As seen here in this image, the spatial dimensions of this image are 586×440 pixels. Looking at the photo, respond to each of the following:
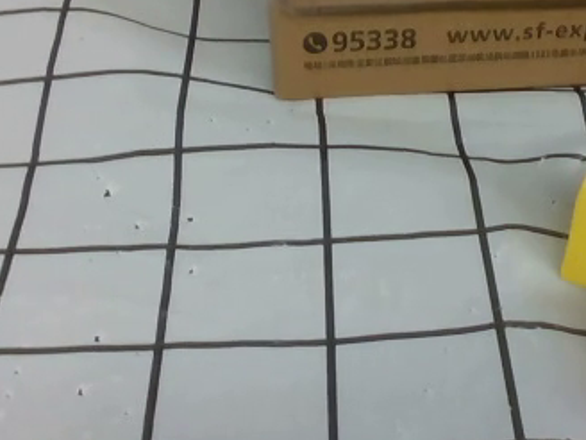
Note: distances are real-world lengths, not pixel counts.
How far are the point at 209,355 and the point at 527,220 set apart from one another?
0.359 ft

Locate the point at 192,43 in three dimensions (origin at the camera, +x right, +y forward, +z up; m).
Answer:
(-0.039, 0.419, 0.068)

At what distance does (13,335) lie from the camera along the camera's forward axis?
0.314m

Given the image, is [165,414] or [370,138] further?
[370,138]

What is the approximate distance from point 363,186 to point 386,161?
15 mm

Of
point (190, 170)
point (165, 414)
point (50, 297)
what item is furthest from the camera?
point (190, 170)

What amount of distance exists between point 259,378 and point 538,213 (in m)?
0.108

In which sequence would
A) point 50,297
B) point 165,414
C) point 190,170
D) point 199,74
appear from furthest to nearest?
1. point 199,74
2. point 190,170
3. point 50,297
4. point 165,414

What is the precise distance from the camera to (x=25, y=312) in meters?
0.321

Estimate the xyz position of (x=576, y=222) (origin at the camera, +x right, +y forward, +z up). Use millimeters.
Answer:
(81, 305, -1)

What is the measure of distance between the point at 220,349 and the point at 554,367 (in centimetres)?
9.3

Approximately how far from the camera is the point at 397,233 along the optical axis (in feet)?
1.102

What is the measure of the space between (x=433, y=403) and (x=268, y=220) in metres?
0.086

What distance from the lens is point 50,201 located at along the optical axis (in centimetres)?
35.4

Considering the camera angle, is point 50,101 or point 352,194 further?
point 50,101

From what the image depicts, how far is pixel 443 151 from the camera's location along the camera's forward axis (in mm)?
365

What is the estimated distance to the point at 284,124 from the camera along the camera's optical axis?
0.378 m

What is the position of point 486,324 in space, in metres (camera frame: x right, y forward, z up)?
(0.056, 0.307, -0.030)

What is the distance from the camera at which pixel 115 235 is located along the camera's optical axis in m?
0.342

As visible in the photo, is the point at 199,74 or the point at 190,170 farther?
the point at 199,74

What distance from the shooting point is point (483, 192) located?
1.144 feet

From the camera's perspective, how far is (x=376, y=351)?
0.302m

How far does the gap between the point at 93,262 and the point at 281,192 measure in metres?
0.063
